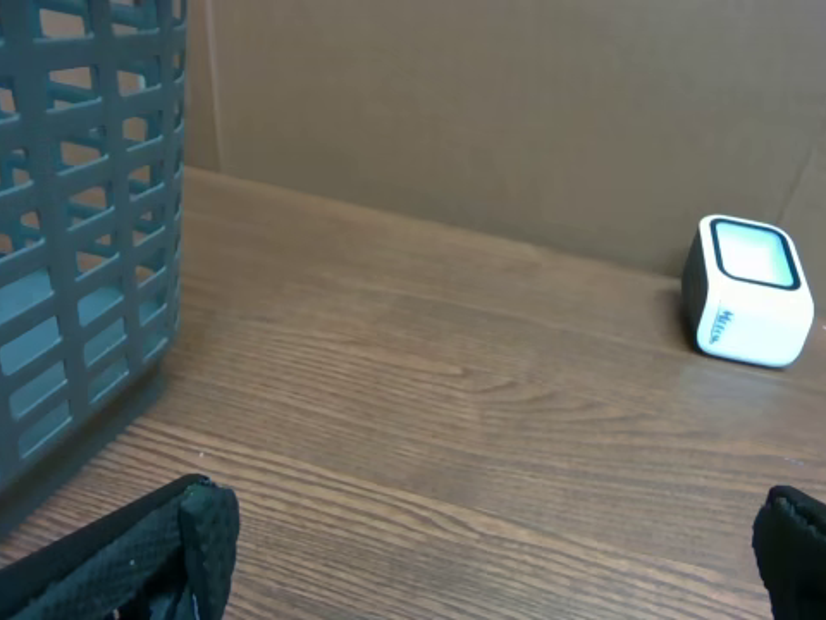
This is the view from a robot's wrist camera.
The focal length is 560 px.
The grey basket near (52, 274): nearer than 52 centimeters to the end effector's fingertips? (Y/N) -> Y.
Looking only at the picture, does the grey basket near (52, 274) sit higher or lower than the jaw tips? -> Higher.
